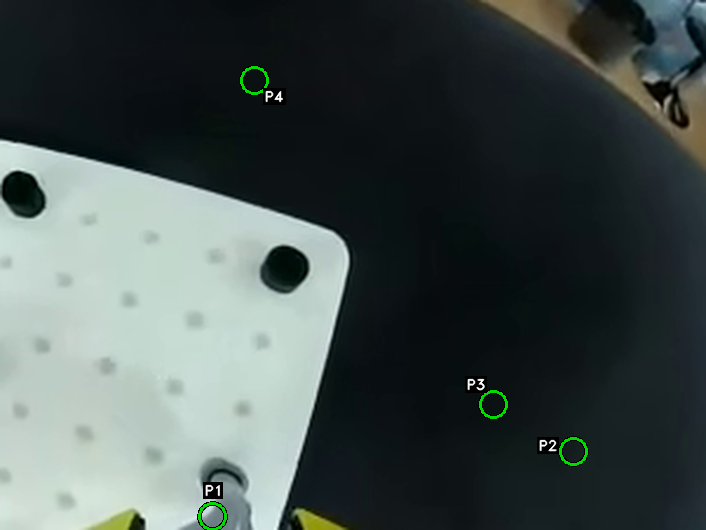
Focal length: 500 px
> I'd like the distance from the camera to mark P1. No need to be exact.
roughly 0.09 meters
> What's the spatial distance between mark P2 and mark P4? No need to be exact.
roughly 0.19 meters
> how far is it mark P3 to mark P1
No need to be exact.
roughly 0.11 meters
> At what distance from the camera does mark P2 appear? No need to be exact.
roughly 0.18 meters
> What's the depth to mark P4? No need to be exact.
roughly 0.17 meters
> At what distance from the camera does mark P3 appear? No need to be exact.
roughly 0.17 meters
